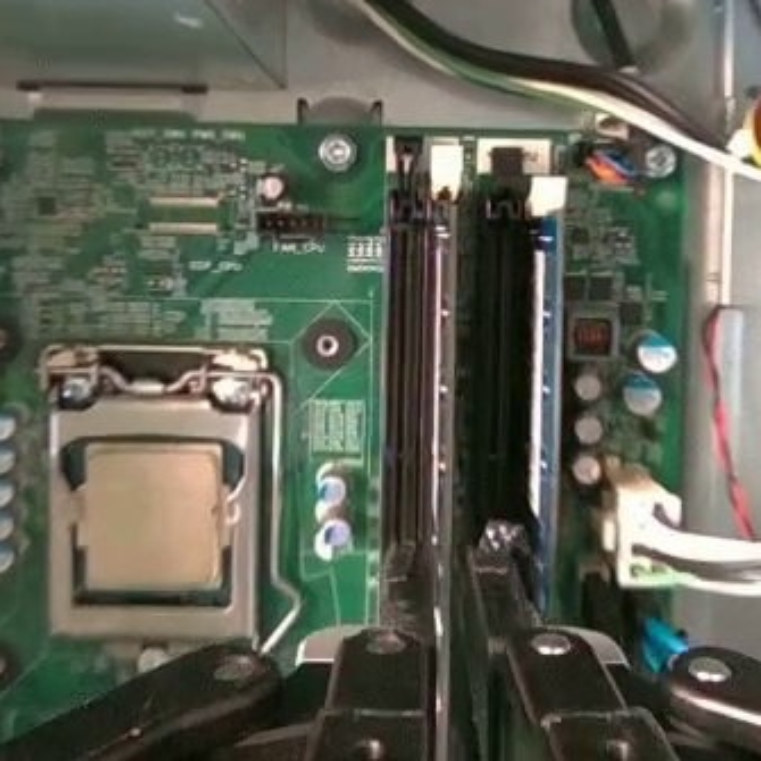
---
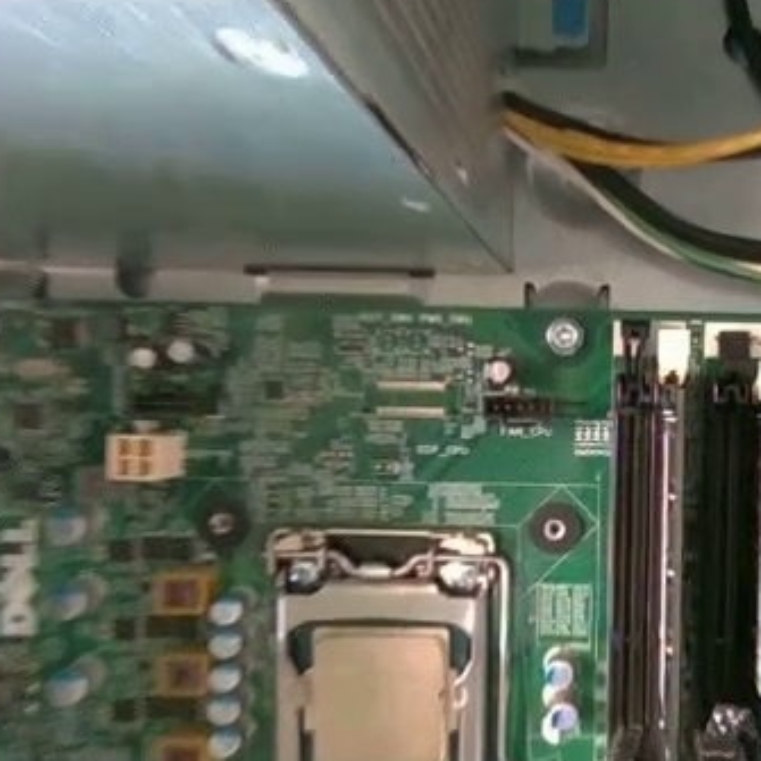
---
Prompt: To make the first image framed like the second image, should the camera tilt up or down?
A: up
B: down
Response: A

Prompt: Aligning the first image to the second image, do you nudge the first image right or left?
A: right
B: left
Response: A

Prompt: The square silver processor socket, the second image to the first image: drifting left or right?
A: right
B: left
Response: B

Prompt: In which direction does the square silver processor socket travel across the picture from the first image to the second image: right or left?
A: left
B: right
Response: B

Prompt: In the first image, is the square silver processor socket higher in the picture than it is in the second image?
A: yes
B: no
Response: A

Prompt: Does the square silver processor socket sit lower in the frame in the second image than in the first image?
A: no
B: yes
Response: B

